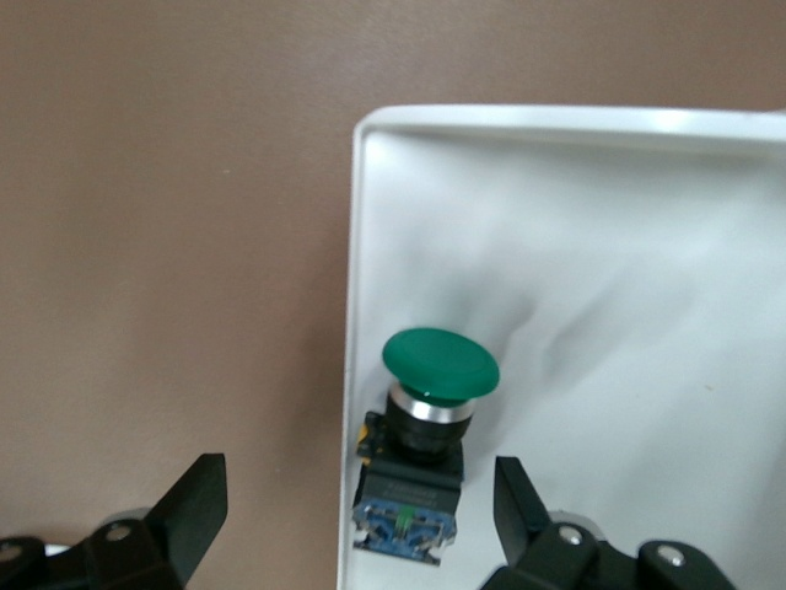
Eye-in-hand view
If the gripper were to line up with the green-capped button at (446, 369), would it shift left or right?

right

